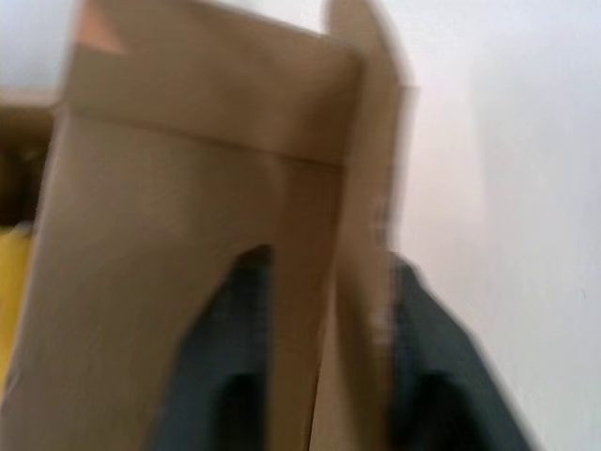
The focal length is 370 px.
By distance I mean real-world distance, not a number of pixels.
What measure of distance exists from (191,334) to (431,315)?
4.3 centimetres

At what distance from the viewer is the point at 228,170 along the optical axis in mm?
115

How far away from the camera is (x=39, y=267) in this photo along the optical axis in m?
0.09

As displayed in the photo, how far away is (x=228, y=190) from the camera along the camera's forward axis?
0.11 meters

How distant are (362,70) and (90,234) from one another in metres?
0.08

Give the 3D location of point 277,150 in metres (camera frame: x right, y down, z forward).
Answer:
(-0.004, -0.023, 0.114)

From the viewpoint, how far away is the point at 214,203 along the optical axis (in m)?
0.11

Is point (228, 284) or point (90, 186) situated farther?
point (90, 186)

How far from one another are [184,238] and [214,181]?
2.0cm

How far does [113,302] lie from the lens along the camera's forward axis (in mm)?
93

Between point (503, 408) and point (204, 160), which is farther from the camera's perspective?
point (204, 160)

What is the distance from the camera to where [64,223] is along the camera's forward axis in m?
0.10

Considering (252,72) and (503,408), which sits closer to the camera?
(503,408)

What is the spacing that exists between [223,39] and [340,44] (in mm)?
27

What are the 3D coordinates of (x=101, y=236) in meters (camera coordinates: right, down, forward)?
(-0.051, 0.003, 0.100)

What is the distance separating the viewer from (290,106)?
99 mm

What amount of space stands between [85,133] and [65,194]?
18mm

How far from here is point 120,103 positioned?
99 millimetres

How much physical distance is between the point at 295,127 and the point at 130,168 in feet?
0.16

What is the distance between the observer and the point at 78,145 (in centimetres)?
10.0

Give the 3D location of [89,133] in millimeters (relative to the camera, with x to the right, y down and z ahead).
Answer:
(-56, -26, 102)
